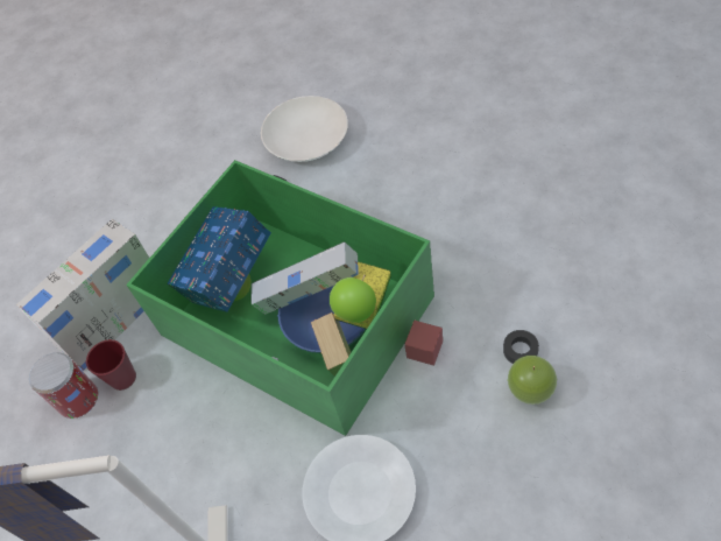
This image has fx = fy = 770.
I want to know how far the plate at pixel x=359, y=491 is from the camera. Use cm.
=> 119 cm.
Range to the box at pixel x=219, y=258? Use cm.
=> 128 cm.
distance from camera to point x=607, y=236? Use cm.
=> 141 cm.
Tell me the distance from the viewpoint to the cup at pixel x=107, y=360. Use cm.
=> 135 cm.
